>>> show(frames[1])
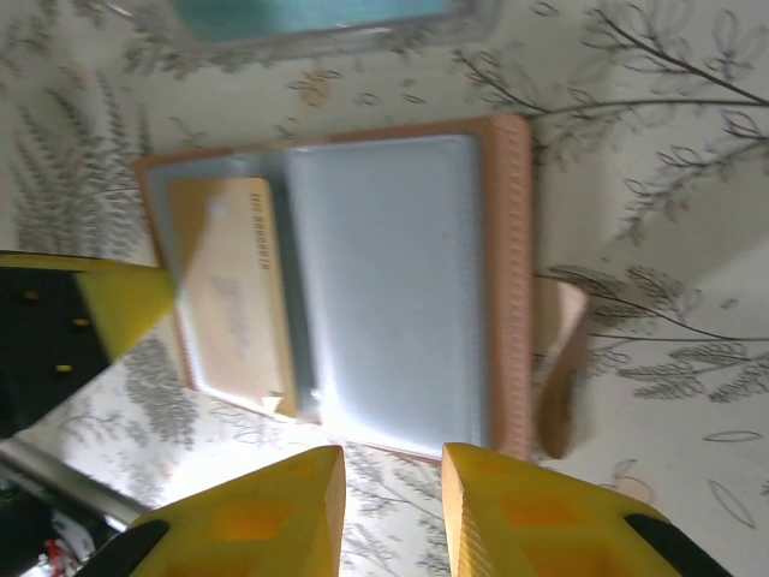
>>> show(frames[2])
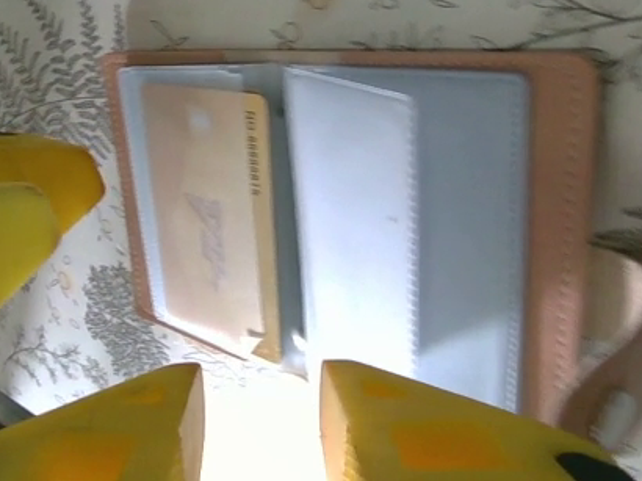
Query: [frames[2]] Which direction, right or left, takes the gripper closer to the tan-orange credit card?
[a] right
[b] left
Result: b
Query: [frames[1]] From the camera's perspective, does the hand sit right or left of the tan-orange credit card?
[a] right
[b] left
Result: a
